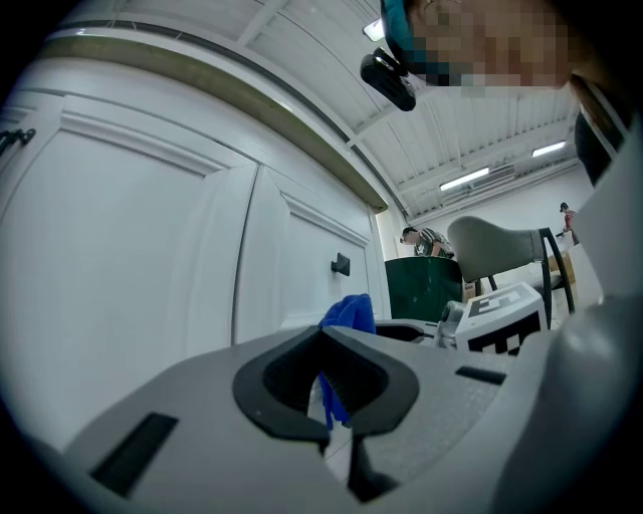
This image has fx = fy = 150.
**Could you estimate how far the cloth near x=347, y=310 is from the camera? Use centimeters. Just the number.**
15.2

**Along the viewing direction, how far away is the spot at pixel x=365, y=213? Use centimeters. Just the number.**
37.1

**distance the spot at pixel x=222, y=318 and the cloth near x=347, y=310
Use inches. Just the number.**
4.6

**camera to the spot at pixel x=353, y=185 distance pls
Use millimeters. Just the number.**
333

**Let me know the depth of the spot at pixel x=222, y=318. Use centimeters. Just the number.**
10.3

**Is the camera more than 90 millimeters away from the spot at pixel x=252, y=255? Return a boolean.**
true

